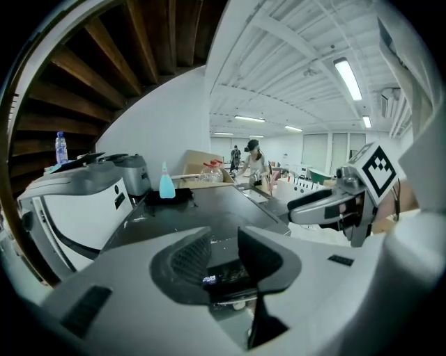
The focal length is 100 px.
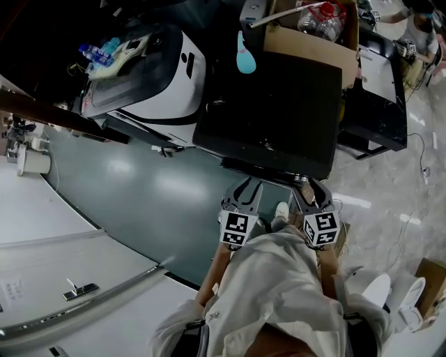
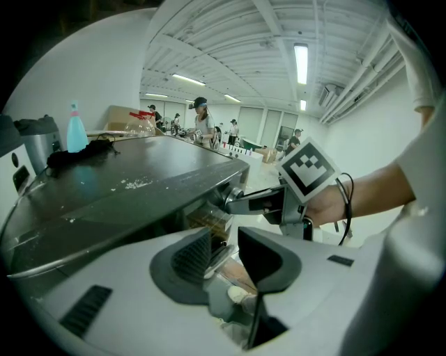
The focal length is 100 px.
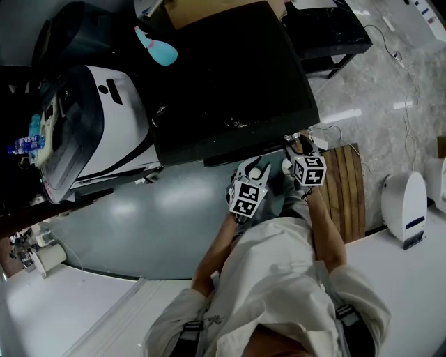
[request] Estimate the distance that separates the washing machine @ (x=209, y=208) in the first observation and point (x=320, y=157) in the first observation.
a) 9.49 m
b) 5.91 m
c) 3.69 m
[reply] b
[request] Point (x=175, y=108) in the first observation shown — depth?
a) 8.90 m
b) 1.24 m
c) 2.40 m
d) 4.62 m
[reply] b
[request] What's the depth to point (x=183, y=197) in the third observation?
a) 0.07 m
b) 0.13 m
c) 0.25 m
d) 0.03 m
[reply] b
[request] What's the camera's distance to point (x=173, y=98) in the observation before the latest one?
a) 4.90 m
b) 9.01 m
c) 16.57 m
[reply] a
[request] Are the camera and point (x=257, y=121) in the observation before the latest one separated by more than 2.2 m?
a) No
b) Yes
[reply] b
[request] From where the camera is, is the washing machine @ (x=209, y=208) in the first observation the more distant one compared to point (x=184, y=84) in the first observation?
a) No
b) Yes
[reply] a
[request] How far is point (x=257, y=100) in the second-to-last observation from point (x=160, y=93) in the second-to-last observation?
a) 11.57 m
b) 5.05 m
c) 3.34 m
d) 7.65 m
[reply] b
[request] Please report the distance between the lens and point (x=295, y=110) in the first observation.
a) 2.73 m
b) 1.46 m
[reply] a
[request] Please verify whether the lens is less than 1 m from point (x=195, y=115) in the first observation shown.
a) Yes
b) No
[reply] b
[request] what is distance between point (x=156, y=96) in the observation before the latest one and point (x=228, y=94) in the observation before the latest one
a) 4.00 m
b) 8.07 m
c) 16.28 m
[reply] a
